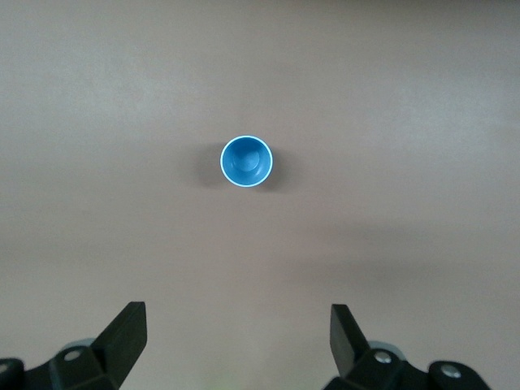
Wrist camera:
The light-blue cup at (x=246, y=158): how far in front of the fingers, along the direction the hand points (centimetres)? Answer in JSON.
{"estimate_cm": 42.3}

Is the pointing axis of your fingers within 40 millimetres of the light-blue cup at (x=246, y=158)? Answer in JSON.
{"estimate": false}

